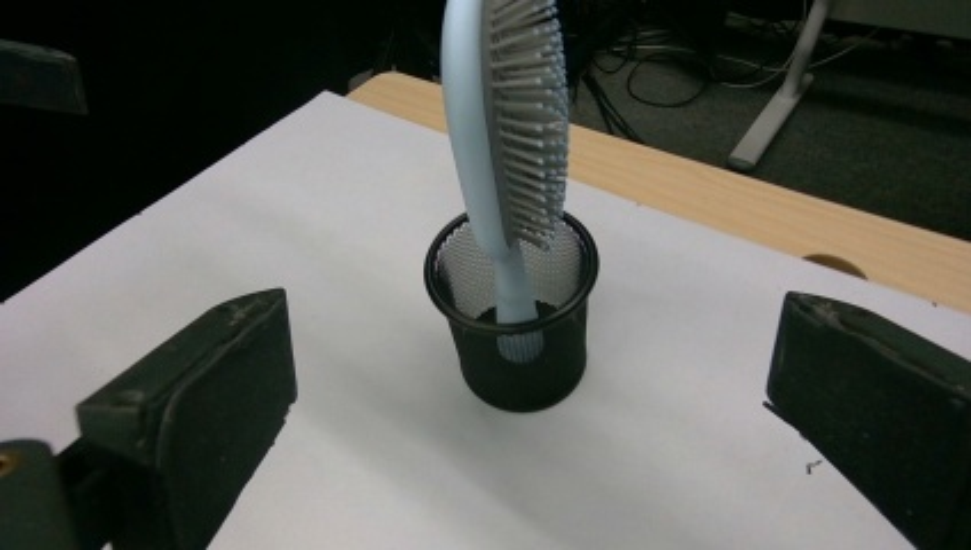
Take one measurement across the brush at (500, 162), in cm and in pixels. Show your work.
Real size ~ 4.1 cm
Endpoints: (456, 162), (564, 162)
Size in the image = 564 - 456 = 108 px
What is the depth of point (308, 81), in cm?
128.5
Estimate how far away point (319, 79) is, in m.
1.310
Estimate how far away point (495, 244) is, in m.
0.208
